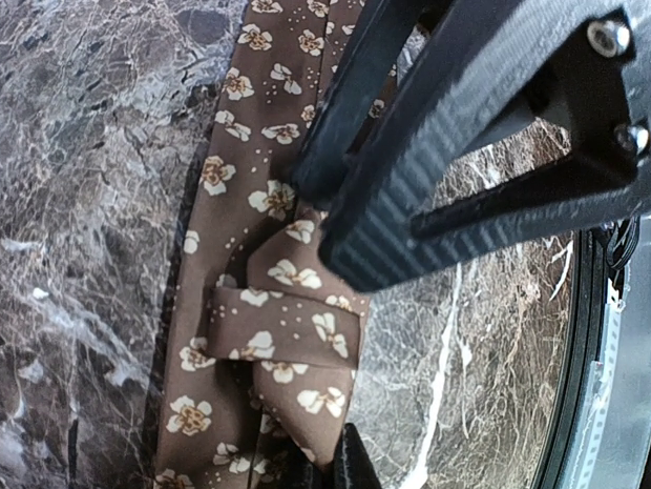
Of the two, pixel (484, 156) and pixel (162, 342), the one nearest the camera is pixel (162, 342).
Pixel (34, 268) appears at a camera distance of 2.6 in.
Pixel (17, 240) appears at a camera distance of 2.6 in.
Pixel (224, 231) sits 3.5 in from the camera.
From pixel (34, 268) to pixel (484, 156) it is 7.0 in.
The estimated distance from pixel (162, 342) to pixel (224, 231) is 1.3 in.
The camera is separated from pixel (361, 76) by 3.2 in.
